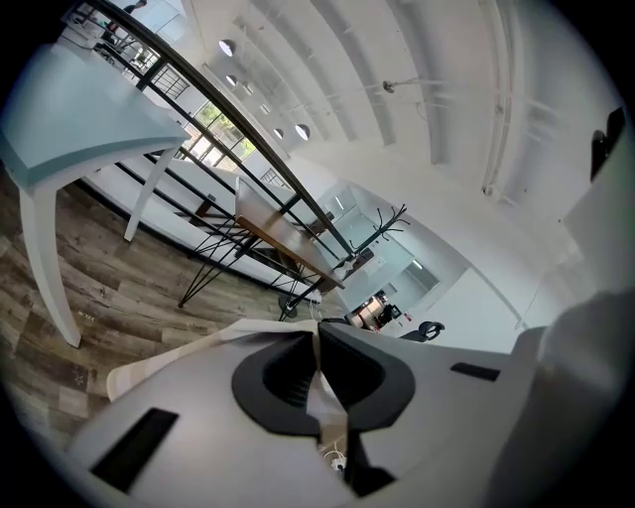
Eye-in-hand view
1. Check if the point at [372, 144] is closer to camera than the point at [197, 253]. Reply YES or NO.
NO
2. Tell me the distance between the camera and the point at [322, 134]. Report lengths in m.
Roughly 4.70 m
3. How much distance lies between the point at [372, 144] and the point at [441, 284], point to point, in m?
Roughly 4.24 m
